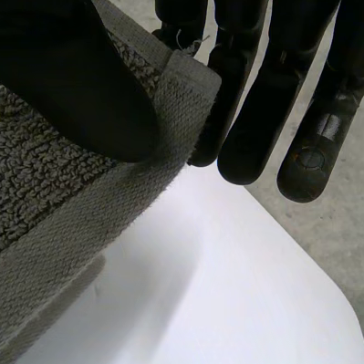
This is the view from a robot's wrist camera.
Query: Need depth of pixel [343, 225] from the camera.
Result: 494 mm
Query: Estimate the distance from the camera to pixel [320, 202].
Result: 496 mm
Query: Distance of pixel [356, 258] relative to pixel [353, 224]?
Result: 51 mm
Query: How far away does pixel [356, 258] sit from the point where this was shot?
Result: 499 mm
Query: What is the direct line distance between pixel [124, 10] and pixel [320, 202]?
Result: 384 mm
Query: 300 mm: is pixel [301, 210] farther than that from the camera? Answer yes or no.
Result: yes
Query: What is the depth value of pixel [353, 224]?
Result: 490 mm
